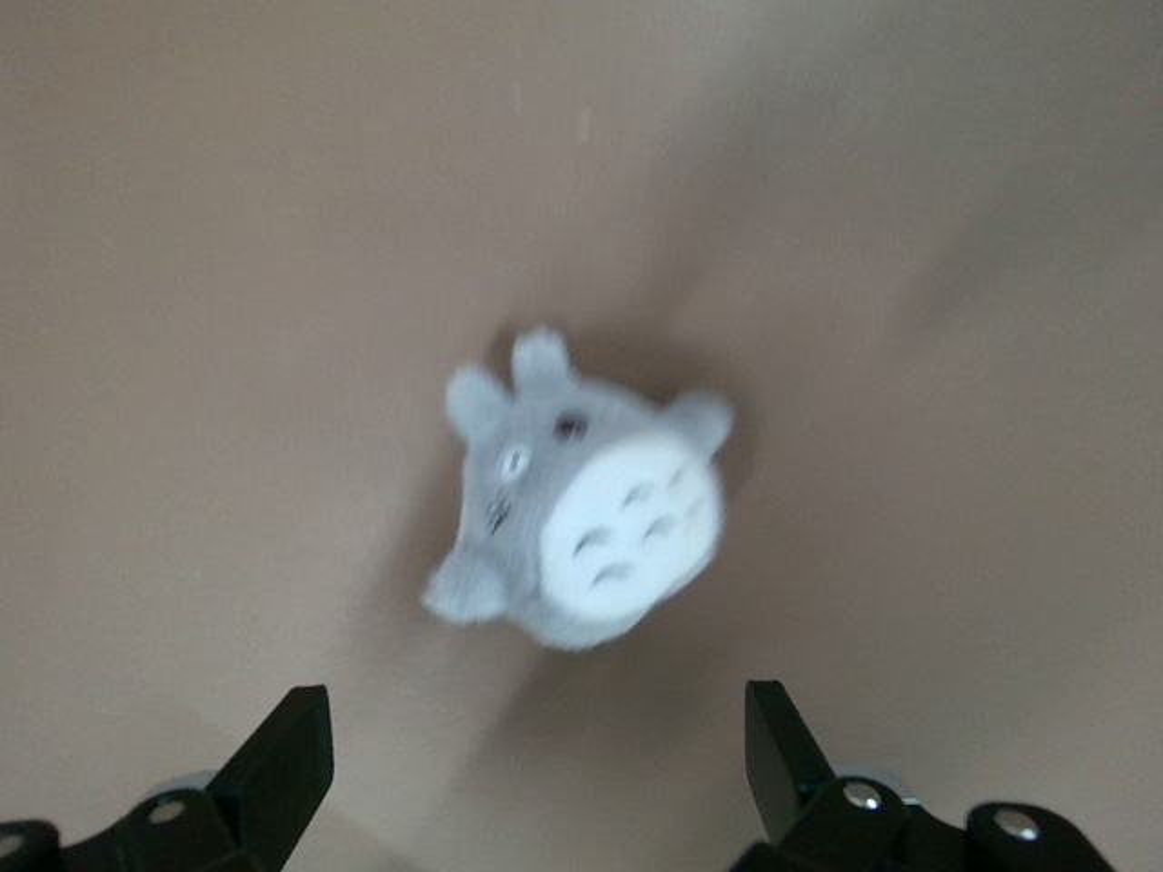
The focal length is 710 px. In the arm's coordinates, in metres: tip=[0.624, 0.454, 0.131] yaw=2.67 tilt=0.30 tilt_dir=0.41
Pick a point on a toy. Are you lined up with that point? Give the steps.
Toy: pixel (586, 511)
Where the gripper would land: (573, 597)
Gap right in the image ≈ 0.002 m
Gap up in the image ≈ 0.024 m
Image right, in the arm's axes = (cos(yaw), sin(yaw)) = (cos(2.67), sin(2.67)) = (-0.891, 0.454)
Image up, in the arm's axes = (-sin(yaw), cos(yaw)) = (-0.454, -0.891)
Move = gap right · image right + gap up · image up = 0.002 · (-0.891, 0.454) + 0.024 · (-0.454, -0.891) = (-0.013, -0.020) m
Goal = tip + move = (0.624, 0.454) + (-0.013, -0.020) = (0.611, 0.434) m
Length of the move = √((-0.013)² + (-0.020)²) = 0.024 m
Lined up (within 0.02 m)? 0.024 ≥ 0.02, so no
